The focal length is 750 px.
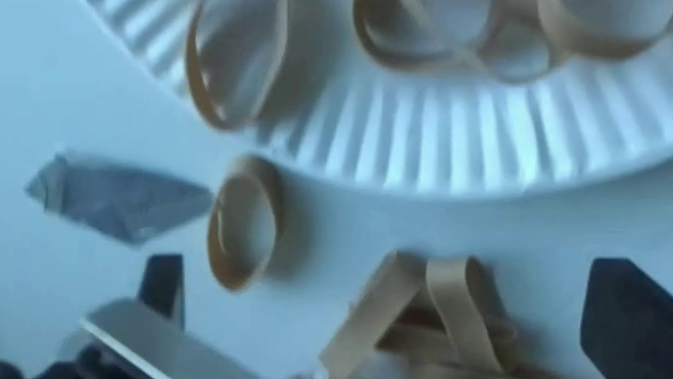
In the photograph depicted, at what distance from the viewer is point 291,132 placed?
239 millimetres

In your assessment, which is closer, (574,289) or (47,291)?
(574,289)

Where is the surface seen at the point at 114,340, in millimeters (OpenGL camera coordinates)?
(-33, -22, -107)

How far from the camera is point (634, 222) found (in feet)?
0.80

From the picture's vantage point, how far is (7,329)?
33.7 cm

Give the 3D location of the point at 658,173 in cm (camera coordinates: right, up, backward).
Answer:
(9.2, 0.5, -23.1)

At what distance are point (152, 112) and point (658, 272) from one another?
0.17 meters

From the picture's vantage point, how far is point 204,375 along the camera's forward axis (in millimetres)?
98

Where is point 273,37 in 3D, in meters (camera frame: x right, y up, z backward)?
(-0.019, 0.045, -0.222)

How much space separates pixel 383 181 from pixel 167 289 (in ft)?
0.39

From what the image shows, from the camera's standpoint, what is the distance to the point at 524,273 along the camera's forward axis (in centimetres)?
26.2

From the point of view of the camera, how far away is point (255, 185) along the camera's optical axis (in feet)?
0.83

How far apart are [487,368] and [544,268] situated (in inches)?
1.63

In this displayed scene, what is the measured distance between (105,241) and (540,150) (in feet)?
0.55

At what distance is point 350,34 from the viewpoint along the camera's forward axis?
218 mm

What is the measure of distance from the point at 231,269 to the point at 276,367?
63mm

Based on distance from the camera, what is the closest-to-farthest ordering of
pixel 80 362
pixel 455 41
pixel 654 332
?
pixel 80 362 < pixel 654 332 < pixel 455 41

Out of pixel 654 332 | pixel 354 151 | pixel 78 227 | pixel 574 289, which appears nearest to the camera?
pixel 654 332

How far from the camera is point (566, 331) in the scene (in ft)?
0.90

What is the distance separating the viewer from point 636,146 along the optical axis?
0.22 metres

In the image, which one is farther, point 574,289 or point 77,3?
point 574,289

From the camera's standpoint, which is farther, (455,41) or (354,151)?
(354,151)

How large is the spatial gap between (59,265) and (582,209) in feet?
0.67
